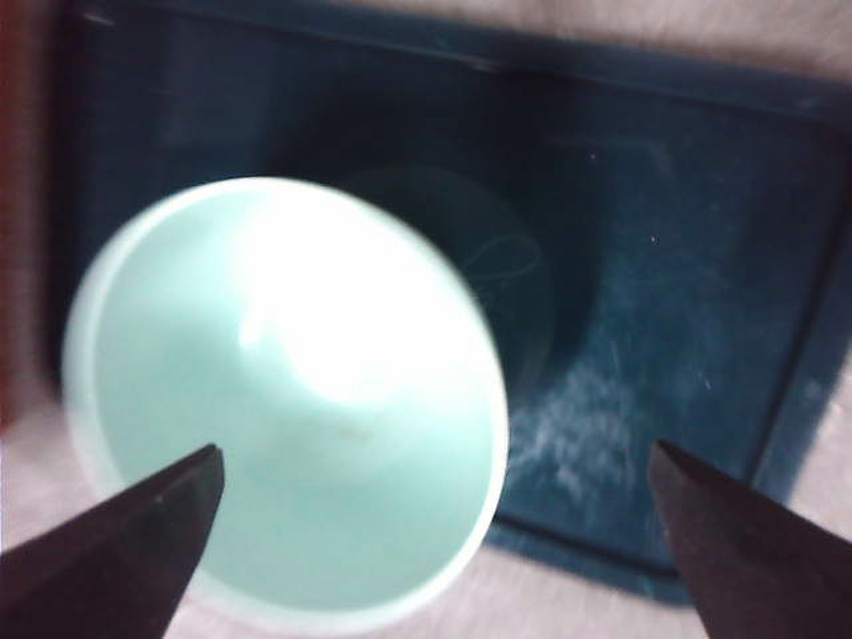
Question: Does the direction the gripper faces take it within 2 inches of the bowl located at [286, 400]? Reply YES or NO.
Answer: NO

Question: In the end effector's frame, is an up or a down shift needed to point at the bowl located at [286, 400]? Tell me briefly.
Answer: Shift down.

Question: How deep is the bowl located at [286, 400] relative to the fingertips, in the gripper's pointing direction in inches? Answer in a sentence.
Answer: For the fingertips to be even with the bowl located at [286, 400], the arm must advance 3.2 inches.

